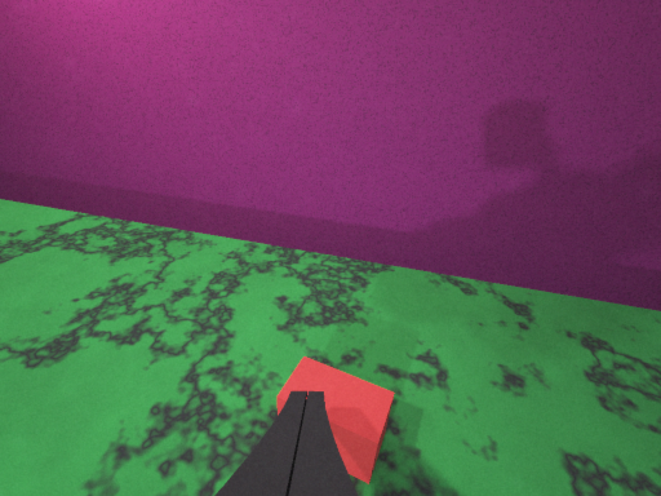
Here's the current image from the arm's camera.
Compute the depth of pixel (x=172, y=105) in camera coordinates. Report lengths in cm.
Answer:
Its depth is about 66.0 centimeters.
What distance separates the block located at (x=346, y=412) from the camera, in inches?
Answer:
Estimated at 6.6 inches.
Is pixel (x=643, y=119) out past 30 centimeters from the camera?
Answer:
Yes.
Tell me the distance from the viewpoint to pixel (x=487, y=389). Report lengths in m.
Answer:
Pixel (x=487, y=389) sits about 0.229 meters away.
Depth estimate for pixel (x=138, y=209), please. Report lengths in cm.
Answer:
The camera is 81.1 centimeters from pixel (x=138, y=209).
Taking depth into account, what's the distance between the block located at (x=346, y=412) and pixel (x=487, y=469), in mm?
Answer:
roughly 89 millimeters
